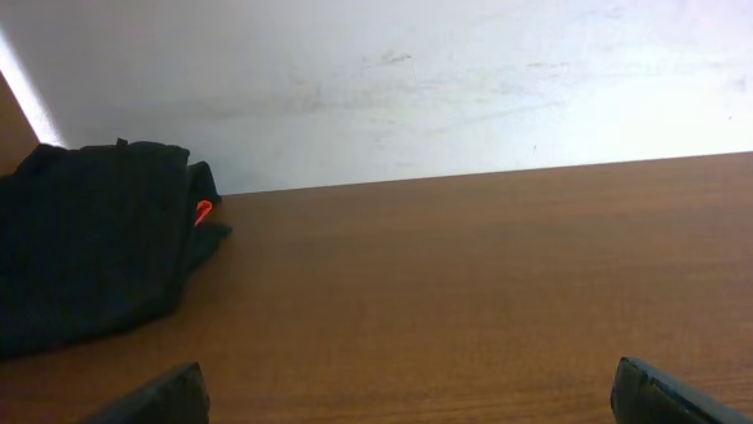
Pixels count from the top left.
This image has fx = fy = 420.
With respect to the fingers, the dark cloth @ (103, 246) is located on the left.
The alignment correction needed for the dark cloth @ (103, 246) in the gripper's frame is 0.28 meters left and 0.10 meters down.
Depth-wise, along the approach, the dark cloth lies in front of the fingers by 0.26 meters.
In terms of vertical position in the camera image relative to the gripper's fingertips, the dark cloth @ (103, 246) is further up.
